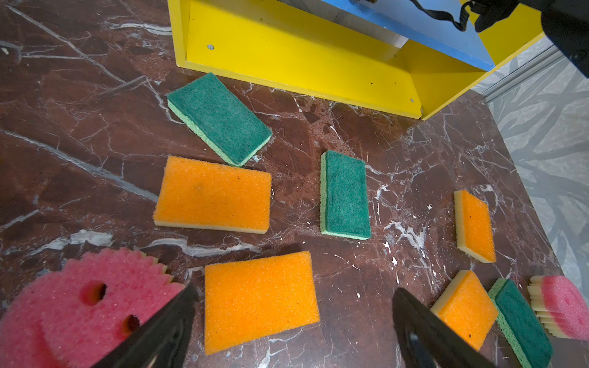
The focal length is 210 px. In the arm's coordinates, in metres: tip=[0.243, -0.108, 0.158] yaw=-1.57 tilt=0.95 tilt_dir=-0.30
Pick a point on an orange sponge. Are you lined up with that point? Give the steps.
Orange sponge: at (260, 299)
Going straight down, the gripper lands at: (240, 293)
Offset right in the image ≈ 0.022 m
Offset up in the image ≈ -0.006 m
Image right, in the arm's axes = (cos(yaw), sin(yaw)) = (cos(-1.57), sin(-1.57)) = (0.001, -1.000)
Image up, in the arm's axes = (-sin(yaw), cos(yaw)) = (1.000, 0.001)
Move = offset right × image right + offset up × image up = 0.022 × (0.001, -1.000) + (-0.006) × (1.000, 0.001) = (-0.006, -0.022) m
Target = tip + move = (0.243, -0.108) + (-0.006, -0.022) = (0.237, -0.130) m
Distance to move = √((-0.006)² + (-0.022)²) = 0.023 m
Lined up (within 0.02 m)? 0.023 ≥ 0.02, so no
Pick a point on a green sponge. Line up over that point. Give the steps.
Green sponge: at (215, 115)
Going straight down, the gripper lands at: (240, 293)
Offset right in the image ≈ -0.049 m
Offset up in the image ≈ 0.192 m
Image right, in the arm's axes = (cos(yaw), sin(yaw)) = (cos(-1.57), sin(-1.57)) = (0.001, -1.000)
Image up, in the arm's axes = (-sin(yaw), cos(yaw)) = (1.000, 0.001)
Move = offset right × image right + offset up × image up = -0.049 × (0.001, -1.000) + 0.192 × (1.000, 0.001) = (0.192, 0.049) m
Target = tip + move = (0.243, -0.108) + (0.192, 0.049) = (0.435, -0.059) m
Distance to move = √(0.192² + 0.049²) = 0.198 m
Lined up to begin with (within 0.02 m)? 0.198 ≥ 0.02, so no
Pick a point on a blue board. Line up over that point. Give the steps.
Blue board: at (397, 16)
Going straight down, the gripper lands at: (240, 293)
Offset right in the image ≈ 0.151 m
Offset up in the image ≈ 0.305 m
Image right, in the arm's axes = (cos(yaw), sin(yaw)) = (cos(-1.57), sin(-1.57)) = (0.001, -1.000)
Image up, in the arm's axes = (-sin(yaw), cos(yaw)) = (1.000, 0.001)
Move = offset right × image right + offset up × image up = 0.151 × (0.001, -1.000) + 0.305 × (1.000, 0.001) = (0.305, -0.151) m
Target = tip + move = (0.243, -0.108) + (0.305, -0.151) = (0.548, -0.259) m
Distance to move = √(0.305² + (-0.151)²) = 0.340 m
Lined up to begin with (within 0.02 m)? 0.340 ≥ 0.02, so no
